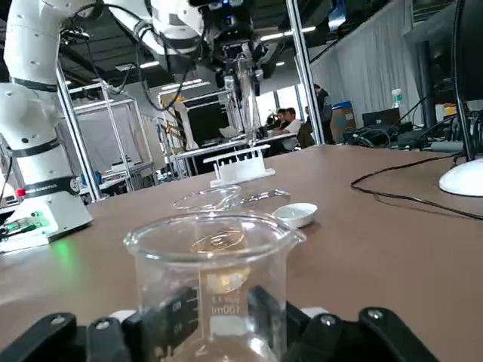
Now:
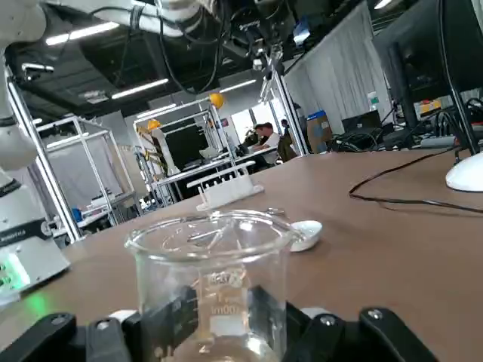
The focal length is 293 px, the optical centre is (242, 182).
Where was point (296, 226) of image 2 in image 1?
[294, 207]
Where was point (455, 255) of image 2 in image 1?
[420, 243]
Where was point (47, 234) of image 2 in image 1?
[75, 190]
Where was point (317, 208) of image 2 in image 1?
[319, 195]
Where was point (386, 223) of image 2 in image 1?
[374, 213]
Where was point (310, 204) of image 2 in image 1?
[314, 190]
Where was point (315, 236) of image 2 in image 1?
[309, 217]
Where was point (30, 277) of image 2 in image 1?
[58, 225]
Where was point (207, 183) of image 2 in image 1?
[222, 161]
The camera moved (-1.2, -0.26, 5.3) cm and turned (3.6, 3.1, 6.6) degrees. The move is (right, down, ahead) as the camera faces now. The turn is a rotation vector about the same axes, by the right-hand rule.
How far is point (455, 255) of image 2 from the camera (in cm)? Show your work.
In image 1: (420, 243)
Lens distortion: small
Corrected for the turn = (420, 243) rotated by (-3.6, -3.1, -6.6) degrees = (408, 240)
Parallax in x = 408 - 455 = -47 px
Pixels from centre = 408 - 242 = 166 px
Depth = (focal length * move right - pixels from centre * move ahead) / parallax = (293 * (-1.2) - 166 * 5.3) / (-47) = (-351.6 - 879.8) / (-47) = -1231.4 / (-47) = 26.2 cm
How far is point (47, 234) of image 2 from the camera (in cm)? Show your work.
In image 1: (75, 190)
Lens distortion: small
Corrected for the turn = (75, 190) rotated by (-3.6, -3.1, -6.6) degrees = (55, 230)
Parallax in x = 55 - 47 = 8 px, too small to triangulate
Depth by eye ~ 72.5 cm
